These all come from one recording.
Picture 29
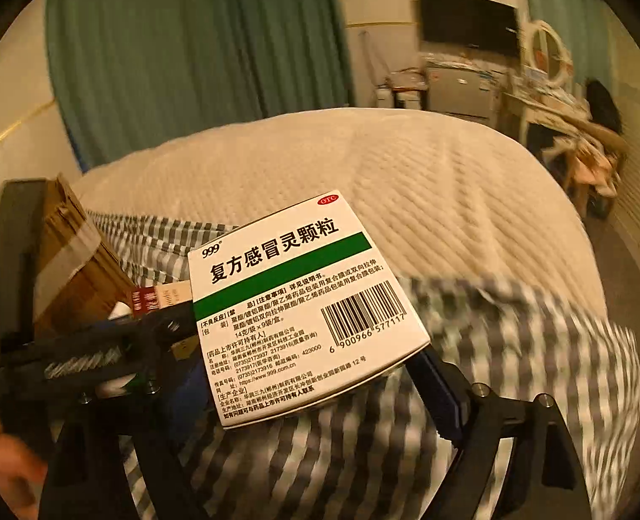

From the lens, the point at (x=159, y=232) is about 26.2 centimetres away.
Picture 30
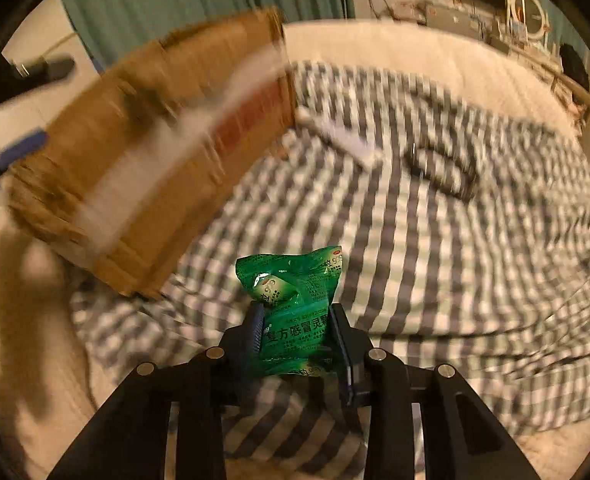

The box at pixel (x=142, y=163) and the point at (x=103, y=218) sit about 3.8 centimetres from each other.
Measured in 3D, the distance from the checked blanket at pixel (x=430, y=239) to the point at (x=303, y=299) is 11.1 centimetres.
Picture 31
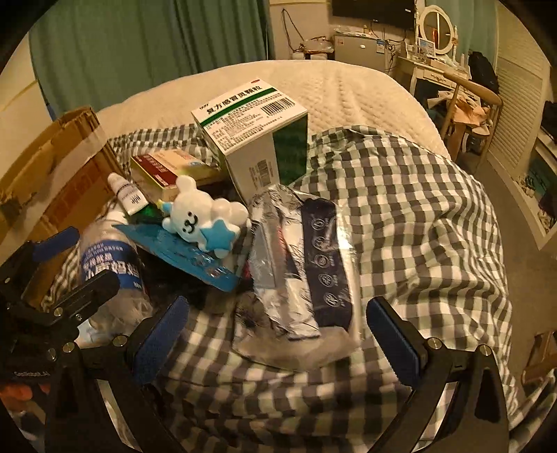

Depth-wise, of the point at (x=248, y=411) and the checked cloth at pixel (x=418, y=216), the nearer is the point at (x=248, y=411).
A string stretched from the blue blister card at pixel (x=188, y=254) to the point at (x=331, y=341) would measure 11.2 centimetres.
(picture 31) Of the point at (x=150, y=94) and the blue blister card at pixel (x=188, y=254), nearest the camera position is the blue blister card at pixel (x=188, y=254).
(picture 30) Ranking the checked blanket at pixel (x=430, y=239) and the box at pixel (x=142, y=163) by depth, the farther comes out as the checked blanket.
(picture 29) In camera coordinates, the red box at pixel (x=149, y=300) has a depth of 16.5 centimetres.
